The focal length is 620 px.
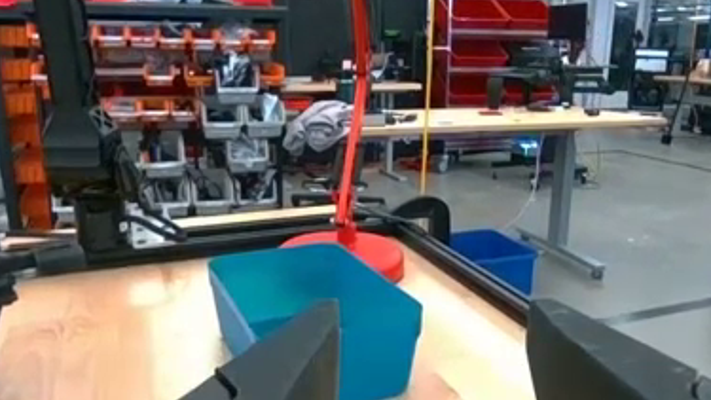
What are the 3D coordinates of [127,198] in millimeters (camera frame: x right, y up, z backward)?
(-263, 2, -722)

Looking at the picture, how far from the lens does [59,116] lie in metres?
0.655

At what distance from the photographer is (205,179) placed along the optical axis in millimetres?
2417

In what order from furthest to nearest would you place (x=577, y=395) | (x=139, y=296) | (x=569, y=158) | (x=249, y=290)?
(x=569, y=158), (x=139, y=296), (x=249, y=290), (x=577, y=395)

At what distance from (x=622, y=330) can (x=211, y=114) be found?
175.3cm

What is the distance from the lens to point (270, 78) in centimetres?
232.2

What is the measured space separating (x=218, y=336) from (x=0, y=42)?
216.3 cm

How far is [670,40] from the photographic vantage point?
17.334ft

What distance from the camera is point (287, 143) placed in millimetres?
2363

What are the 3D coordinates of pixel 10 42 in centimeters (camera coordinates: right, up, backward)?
(-124.2, 56.6, -225.8)

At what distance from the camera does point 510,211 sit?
3.618m

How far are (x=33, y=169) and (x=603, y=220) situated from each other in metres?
3.012

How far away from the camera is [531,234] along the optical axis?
3.238 metres

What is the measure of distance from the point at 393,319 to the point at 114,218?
0.418 metres

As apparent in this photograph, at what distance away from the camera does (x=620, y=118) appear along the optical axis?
2.700 meters

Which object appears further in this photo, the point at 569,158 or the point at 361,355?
the point at 569,158

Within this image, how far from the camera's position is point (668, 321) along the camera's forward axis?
2364 millimetres

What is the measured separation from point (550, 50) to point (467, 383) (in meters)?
3.345

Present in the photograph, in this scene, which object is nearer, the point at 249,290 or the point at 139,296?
the point at 249,290

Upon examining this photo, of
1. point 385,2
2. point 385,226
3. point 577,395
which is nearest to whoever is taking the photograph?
point 577,395

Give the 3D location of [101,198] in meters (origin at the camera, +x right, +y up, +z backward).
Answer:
(-0.288, 0.002, -0.707)

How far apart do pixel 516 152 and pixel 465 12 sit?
1.358 meters

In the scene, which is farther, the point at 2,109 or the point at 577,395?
the point at 2,109
